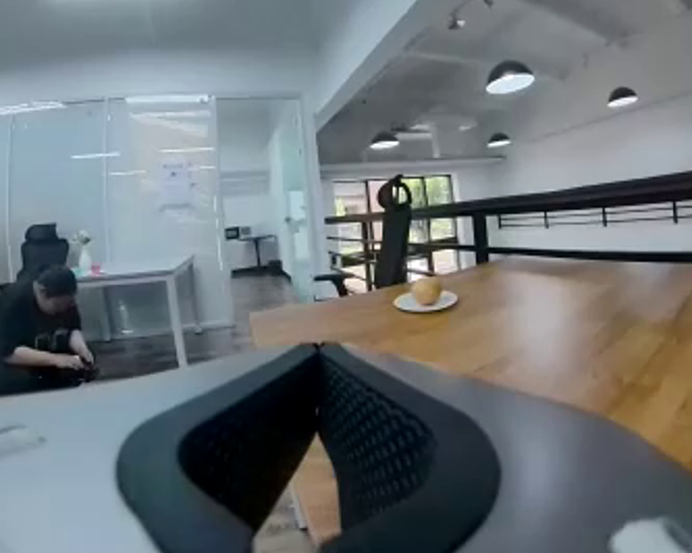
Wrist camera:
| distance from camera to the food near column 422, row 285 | 0.76 m |
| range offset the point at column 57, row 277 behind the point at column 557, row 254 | 0.18 m |
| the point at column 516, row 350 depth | 0.49 m |
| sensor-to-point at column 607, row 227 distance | 5.32 m |
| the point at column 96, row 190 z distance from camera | 2.43 m |
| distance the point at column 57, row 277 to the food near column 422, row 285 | 1.72 m |
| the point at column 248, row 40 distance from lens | 2.65 m |
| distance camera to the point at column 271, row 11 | 2.64 m |
